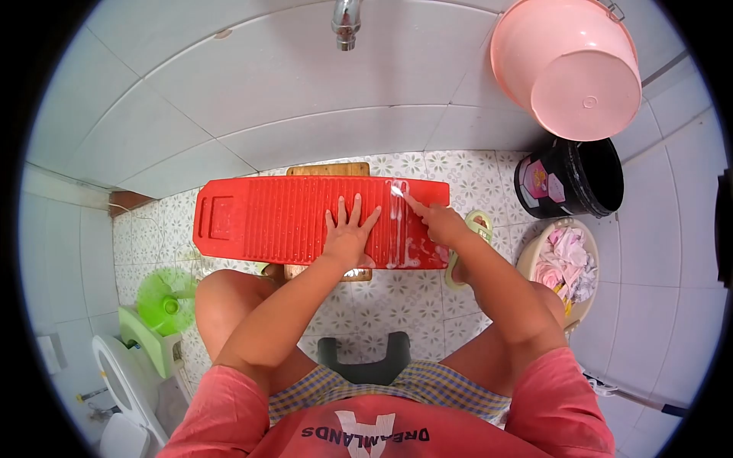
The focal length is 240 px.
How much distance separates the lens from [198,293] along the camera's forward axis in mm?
271

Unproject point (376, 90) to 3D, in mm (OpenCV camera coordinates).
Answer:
(-4, -289, 429)

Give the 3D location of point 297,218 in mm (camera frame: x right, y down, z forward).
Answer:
(-173, -22, 481)

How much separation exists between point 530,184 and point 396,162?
1.636 feet

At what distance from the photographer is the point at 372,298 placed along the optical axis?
75.3 cm

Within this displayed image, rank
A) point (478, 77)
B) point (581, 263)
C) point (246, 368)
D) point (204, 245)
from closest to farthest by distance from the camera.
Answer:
point (246, 368) < point (478, 77) < point (204, 245) < point (581, 263)

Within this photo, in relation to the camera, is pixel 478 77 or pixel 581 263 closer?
pixel 478 77

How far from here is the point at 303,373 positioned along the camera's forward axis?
1.101 ft

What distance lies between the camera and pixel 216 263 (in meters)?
0.735

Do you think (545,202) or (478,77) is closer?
(478,77)

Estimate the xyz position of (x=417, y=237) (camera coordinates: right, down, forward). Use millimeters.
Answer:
(83, 18, 497)

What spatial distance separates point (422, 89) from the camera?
1.461 feet

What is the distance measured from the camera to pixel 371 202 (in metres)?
0.491

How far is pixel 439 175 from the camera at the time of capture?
79.5 centimetres

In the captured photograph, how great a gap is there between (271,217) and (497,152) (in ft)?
2.797

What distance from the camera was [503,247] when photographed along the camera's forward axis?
803mm

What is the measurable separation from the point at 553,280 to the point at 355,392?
2.317ft

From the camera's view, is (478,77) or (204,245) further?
(204,245)

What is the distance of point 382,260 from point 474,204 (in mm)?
486

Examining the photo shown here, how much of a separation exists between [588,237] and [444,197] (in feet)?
2.260

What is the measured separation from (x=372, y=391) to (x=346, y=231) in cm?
29.0

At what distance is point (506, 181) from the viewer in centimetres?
81.9

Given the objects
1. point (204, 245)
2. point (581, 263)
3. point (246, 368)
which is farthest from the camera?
point (581, 263)
